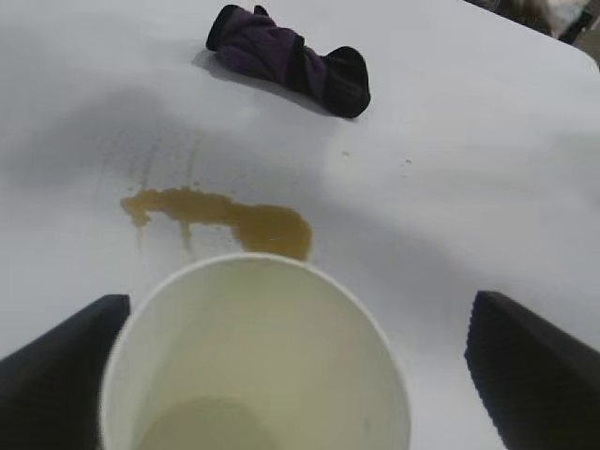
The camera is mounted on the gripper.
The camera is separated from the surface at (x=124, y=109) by 25.6 centimeters.
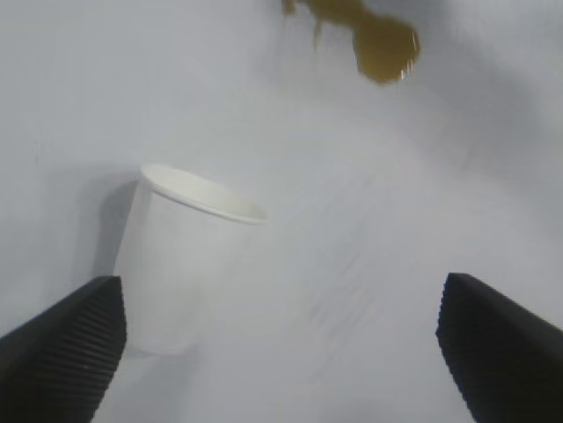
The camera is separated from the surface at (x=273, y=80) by 25.1 centimeters.
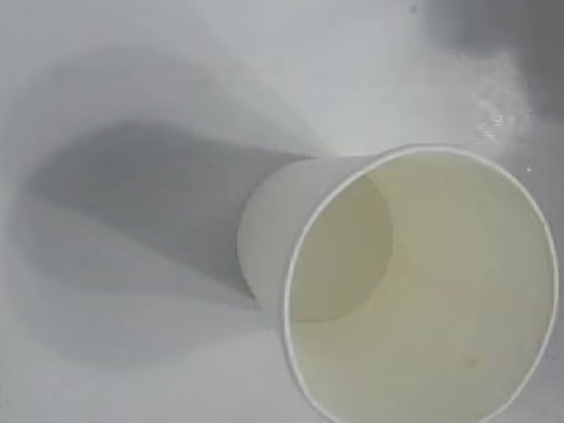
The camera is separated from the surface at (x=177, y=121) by 25.3 centimeters.
